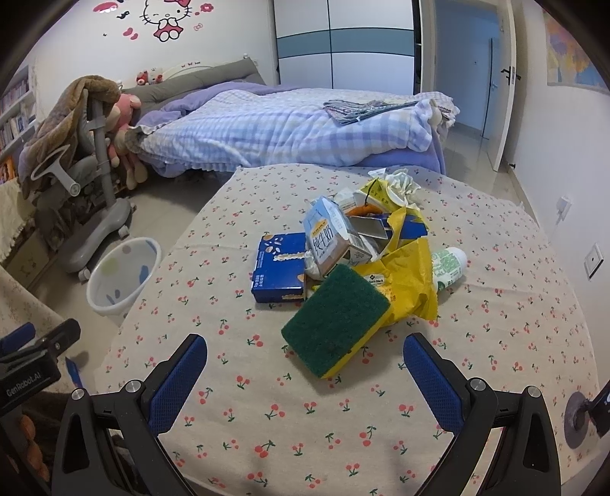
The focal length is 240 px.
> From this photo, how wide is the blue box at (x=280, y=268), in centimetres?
~5.8 centimetres.
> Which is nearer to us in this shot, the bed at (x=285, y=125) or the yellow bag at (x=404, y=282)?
The yellow bag.
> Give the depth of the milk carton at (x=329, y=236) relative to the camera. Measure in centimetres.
~25.5 centimetres.
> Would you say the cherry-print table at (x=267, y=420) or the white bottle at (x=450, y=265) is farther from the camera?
The white bottle.
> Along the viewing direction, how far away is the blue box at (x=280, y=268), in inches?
~10.3 inches.
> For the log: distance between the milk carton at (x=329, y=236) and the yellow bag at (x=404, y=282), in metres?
~0.096 metres.
